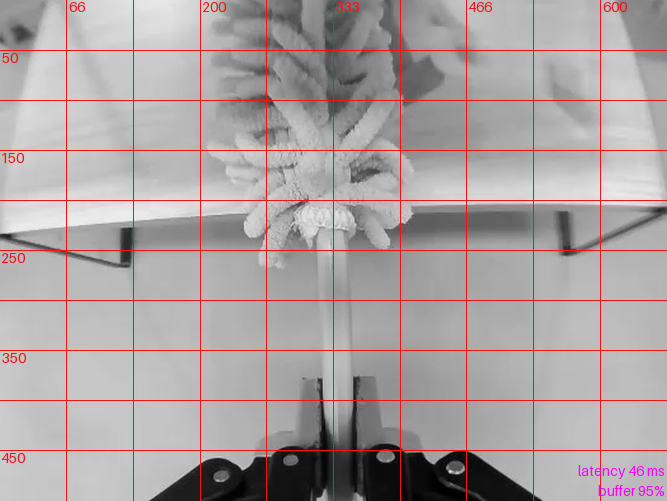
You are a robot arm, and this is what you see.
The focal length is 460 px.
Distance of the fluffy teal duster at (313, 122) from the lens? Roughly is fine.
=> Looks like 5 in.
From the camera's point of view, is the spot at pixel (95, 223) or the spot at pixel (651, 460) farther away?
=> The spot at pixel (651, 460) lies farther out.
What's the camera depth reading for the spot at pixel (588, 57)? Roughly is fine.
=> Roughly 9 in.
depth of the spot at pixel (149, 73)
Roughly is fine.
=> Maybe 10 in.
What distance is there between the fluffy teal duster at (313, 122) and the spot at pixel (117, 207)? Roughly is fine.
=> 6 in
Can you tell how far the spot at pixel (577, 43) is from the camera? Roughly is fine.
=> It's roughly 9 in from the lens.
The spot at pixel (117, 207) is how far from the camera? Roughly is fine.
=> 9 in.
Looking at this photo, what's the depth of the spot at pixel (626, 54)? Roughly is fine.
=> Maybe 8 in.
